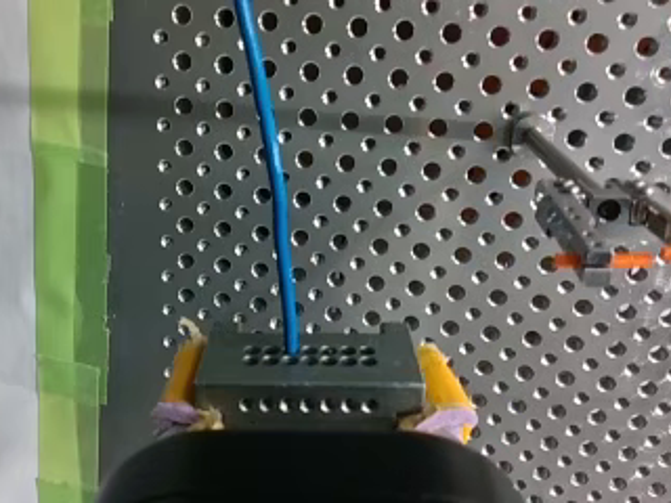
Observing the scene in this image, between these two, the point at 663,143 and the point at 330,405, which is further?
the point at 663,143

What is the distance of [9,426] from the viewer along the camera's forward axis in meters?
0.384

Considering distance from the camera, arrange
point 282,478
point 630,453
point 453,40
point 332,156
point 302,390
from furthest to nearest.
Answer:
point 630,453, point 332,156, point 453,40, point 302,390, point 282,478

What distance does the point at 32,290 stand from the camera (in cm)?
34.8

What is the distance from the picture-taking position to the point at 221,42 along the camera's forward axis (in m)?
0.290

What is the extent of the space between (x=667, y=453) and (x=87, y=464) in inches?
13.16

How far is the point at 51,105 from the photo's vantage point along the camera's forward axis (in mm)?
309

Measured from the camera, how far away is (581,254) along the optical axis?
13.9 centimetres

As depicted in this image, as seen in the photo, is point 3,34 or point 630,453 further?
point 630,453

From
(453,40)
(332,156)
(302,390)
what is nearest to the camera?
(302,390)

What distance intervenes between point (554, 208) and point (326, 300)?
17.5 cm

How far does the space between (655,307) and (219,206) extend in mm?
217

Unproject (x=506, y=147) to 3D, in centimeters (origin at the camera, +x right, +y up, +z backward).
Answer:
(7.7, 4.7, -29.3)

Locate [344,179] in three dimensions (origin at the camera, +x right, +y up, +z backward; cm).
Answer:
(0.4, 3.5, -30.6)

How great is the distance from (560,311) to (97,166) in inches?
9.55

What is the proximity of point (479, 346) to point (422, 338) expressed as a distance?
0.094ft

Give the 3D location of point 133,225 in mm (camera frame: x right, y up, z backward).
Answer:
(-106, 14, -326)

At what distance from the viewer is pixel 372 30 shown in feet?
0.925

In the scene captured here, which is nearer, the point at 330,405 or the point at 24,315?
the point at 330,405

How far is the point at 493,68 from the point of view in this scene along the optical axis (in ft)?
0.925

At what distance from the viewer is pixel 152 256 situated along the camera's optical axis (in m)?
0.331

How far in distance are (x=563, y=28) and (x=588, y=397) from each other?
0.597 ft

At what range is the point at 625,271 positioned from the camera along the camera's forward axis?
30.7 centimetres
